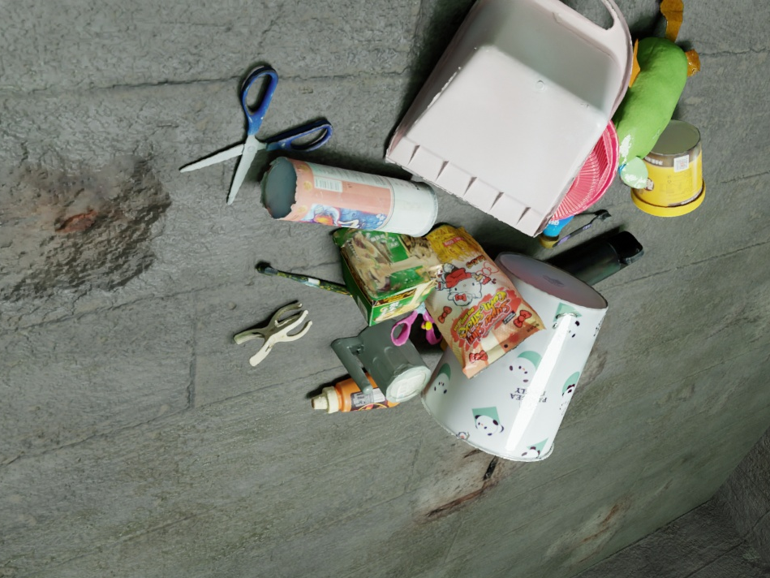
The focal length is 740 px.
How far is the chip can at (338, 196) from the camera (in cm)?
88.0
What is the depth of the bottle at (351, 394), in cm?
118.9
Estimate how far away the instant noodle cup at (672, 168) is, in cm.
118.5
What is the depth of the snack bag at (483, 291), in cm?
103.5
